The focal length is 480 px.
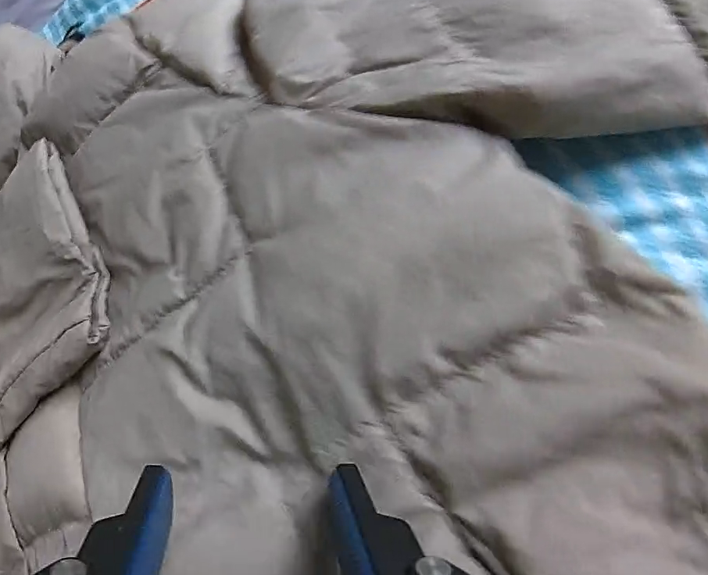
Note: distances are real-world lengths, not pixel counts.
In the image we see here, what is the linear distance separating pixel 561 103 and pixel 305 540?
171 millimetres

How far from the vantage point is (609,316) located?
131mm

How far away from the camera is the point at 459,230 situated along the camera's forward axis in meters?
0.149

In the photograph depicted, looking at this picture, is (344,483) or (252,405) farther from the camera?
(252,405)

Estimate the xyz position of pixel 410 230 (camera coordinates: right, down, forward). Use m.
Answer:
(0.018, -0.018, 0.152)

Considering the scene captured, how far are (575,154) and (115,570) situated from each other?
0.194 metres

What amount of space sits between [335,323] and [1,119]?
0.271 m

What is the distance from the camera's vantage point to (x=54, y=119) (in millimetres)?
237

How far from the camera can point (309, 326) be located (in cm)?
15.1

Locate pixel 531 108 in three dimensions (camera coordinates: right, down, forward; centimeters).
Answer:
(6.6, -6.5, 15.8)

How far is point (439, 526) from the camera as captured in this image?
0.390 ft

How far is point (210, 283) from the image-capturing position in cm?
16.9

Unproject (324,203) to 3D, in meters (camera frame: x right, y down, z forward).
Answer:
(-0.009, -0.029, 0.164)

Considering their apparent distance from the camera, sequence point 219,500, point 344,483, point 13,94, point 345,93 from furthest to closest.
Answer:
point 13,94, point 345,93, point 219,500, point 344,483

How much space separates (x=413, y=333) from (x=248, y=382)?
0.181 feet

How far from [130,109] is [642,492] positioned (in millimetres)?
270

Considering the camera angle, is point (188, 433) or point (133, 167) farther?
point (133, 167)

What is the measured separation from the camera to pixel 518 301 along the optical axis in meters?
0.139

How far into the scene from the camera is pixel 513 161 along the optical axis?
156mm

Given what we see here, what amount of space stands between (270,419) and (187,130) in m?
0.135

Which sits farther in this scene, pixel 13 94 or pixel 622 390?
pixel 13 94

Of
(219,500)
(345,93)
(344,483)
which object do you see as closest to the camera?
(344,483)

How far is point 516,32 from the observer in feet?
0.539
